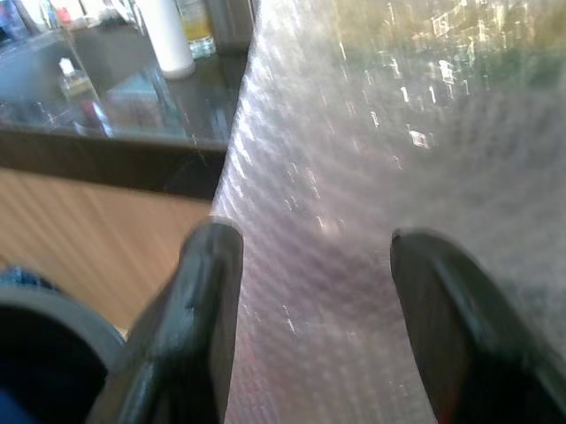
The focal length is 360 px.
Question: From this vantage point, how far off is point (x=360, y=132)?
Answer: Point (x=360, y=132) lies at roughly 11.9 centimetres from the camera.

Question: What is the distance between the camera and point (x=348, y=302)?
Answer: From the viewpoint of this photo, point (x=348, y=302) is 15.3 centimetres away.

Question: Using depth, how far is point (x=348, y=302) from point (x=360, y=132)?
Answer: In the real scene, point (x=348, y=302) and point (x=360, y=132) are separated by 7.3 centimetres, point to point.

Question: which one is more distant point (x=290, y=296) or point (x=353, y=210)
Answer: For point (x=290, y=296) versus point (x=353, y=210), the deeper object is point (x=290, y=296).

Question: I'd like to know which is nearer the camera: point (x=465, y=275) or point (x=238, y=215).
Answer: Out of point (x=465, y=275) and point (x=238, y=215), closest to the camera is point (x=465, y=275).

